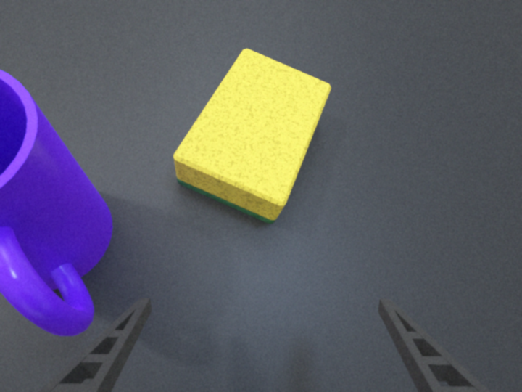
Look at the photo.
**Question:** Of the two, the sponge at (x=252, y=135) and the mug at (x=45, y=219), which one is farther back? Use a full sentence.
**Answer:** Of the sponge at (x=252, y=135) and the mug at (x=45, y=219), the one with the larger depth is the sponge.

**Question:** Of the two, point (x=167, y=31) and point (x=153, y=236), which one is farther back? Use a full sentence.
**Answer:** Of point (x=167, y=31) and point (x=153, y=236), the one with the larger depth is point (x=167, y=31).

**Question:** Of the two, point (x=490, y=352) and point (x=111, y=93), which one is farther back? Use a full sentence.
**Answer:** Of point (x=490, y=352) and point (x=111, y=93), the one with the larger depth is point (x=111, y=93).

**Question:** Of the two, point (x=161, y=36) and point (x=482, y=314), which one is farther back? Use a full sentence.
**Answer:** Of point (x=161, y=36) and point (x=482, y=314), the one with the larger depth is point (x=161, y=36).

**Question:** camera to point (x=378, y=4) distance pls
Measure in inches. Use a full sentence.
**Answer:** Point (x=378, y=4) is at a depth of 13.3 inches.

